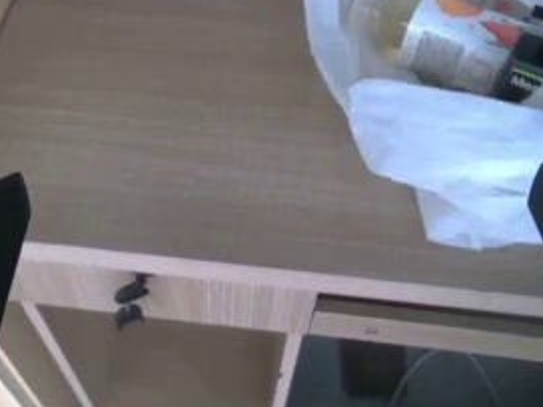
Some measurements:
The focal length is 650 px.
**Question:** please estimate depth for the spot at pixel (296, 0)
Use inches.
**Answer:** Depth: 26.4 inches.

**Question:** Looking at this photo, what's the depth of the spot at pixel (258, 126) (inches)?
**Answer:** 22.5 inches or so.

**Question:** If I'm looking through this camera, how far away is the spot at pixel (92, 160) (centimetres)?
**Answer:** It's about 53.6 centimetres away.

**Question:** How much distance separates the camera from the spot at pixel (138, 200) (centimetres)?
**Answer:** Looks like 51.7 centimetres.

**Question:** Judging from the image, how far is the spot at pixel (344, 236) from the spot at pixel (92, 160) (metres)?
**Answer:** roughly 0.212 metres

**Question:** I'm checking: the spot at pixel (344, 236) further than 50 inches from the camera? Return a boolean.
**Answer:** false

